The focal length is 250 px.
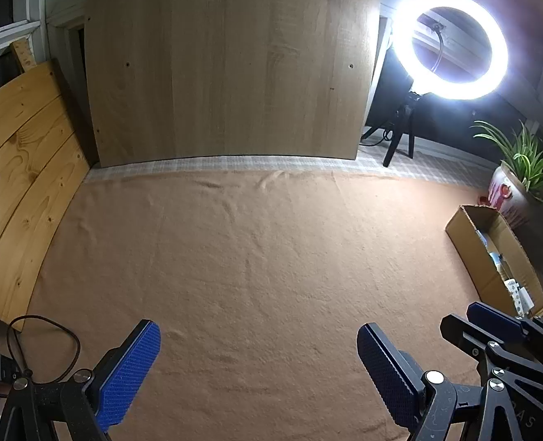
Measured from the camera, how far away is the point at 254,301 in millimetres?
285

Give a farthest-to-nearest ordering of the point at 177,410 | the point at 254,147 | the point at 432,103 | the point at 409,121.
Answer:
the point at 432,103
the point at 409,121
the point at 254,147
the point at 177,410

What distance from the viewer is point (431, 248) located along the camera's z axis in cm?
38.0

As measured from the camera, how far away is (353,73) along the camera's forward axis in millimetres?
424

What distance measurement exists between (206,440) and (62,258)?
1.060 feet

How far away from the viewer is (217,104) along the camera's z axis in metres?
0.427

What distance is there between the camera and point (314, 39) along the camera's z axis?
376 mm

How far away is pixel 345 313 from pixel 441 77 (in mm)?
529

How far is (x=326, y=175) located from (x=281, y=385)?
370 mm

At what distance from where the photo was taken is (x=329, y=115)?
0.473 metres

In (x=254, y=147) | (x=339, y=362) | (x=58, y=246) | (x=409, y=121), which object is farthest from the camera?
(x=409, y=121)

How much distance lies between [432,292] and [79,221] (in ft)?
1.896

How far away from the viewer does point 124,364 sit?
6.7cm

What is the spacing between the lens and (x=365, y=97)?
17.93 inches

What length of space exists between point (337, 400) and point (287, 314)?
0.117 m

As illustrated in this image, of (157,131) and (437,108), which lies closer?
(157,131)

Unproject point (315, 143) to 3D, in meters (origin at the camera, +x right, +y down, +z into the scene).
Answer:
(0.093, -0.161, 0.507)

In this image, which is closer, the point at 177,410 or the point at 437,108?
the point at 177,410

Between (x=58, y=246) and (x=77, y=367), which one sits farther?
(x=58, y=246)

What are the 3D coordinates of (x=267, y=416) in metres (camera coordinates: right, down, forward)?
(-0.002, 0.190, 0.194)

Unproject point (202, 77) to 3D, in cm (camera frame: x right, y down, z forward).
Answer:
(-11.9, -26.1, 39.1)

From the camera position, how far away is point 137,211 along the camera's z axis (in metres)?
0.362

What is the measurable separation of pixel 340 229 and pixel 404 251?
0.114 meters
